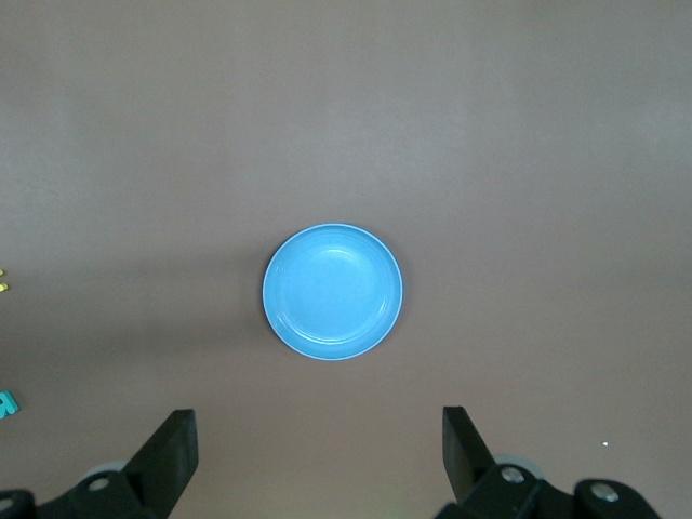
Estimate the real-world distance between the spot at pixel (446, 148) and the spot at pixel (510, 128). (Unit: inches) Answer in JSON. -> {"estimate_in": 3.9}
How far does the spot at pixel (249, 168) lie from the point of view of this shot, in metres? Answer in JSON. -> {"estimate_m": 0.574}
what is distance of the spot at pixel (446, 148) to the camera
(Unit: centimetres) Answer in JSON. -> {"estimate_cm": 59.4}
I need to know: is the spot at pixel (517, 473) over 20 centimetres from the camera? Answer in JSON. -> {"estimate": false}
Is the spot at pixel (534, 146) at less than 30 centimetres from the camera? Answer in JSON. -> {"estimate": false}
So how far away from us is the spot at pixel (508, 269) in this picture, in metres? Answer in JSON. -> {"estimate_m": 0.630}
